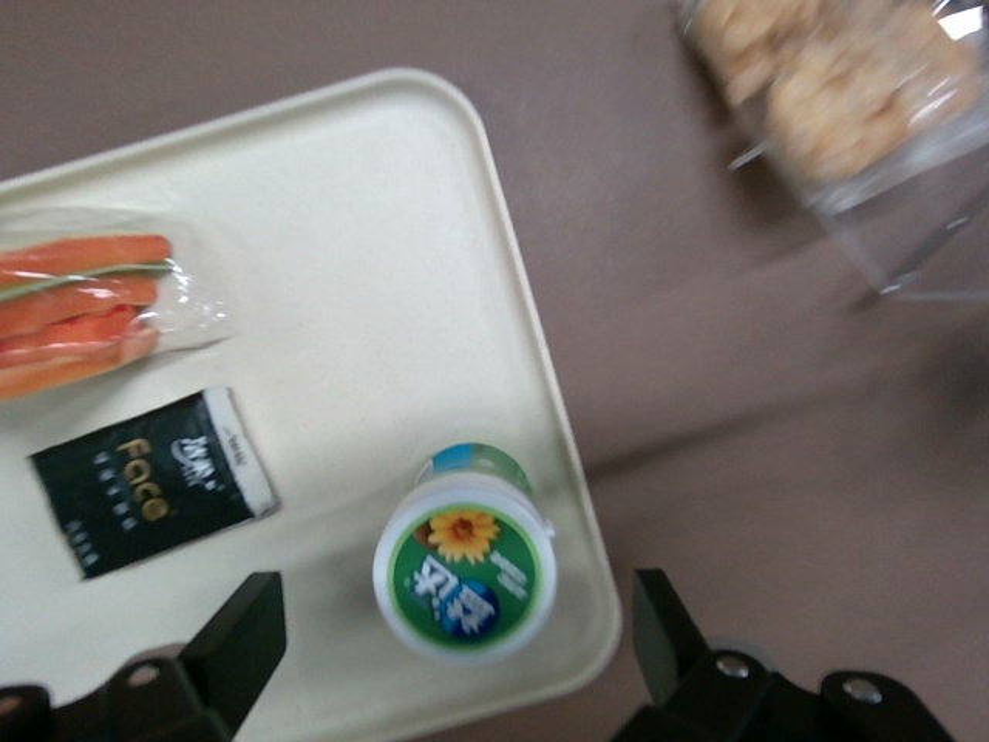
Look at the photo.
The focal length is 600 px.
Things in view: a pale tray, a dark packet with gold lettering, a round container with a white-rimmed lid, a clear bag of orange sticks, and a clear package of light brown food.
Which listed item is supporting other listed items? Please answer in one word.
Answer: Tray
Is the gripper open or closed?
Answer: It is open.
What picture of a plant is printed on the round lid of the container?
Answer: A yellow-orange flower is printed on the lid.
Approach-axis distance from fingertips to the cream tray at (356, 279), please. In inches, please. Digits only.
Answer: 4.2
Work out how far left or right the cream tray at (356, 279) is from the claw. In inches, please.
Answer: left by 2.0
